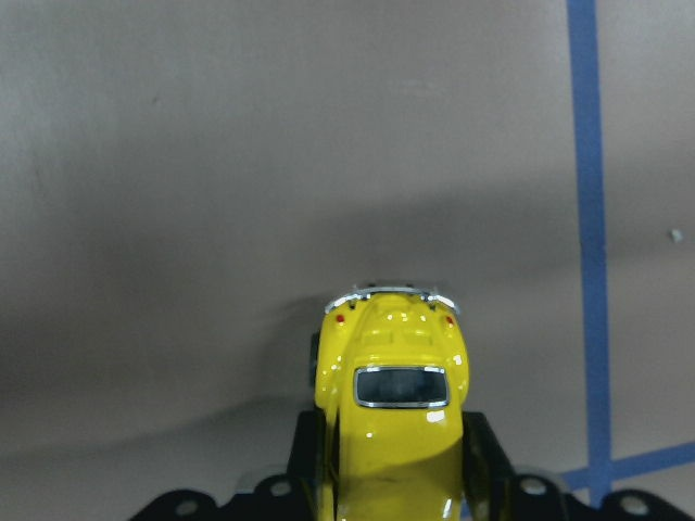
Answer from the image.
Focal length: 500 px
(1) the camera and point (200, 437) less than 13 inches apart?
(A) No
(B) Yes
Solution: (B) Yes
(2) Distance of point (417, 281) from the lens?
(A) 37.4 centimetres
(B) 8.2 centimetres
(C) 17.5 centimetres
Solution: (C) 17.5 centimetres
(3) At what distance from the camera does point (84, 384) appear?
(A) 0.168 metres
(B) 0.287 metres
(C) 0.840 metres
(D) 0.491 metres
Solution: (A) 0.168 metres
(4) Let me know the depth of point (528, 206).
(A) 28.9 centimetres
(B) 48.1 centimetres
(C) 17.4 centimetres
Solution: (C) 17.4 centimetres
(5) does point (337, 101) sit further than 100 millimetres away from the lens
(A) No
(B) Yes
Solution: (B) Yes
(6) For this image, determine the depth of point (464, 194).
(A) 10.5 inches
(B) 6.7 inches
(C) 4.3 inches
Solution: (B) 6.7 inches
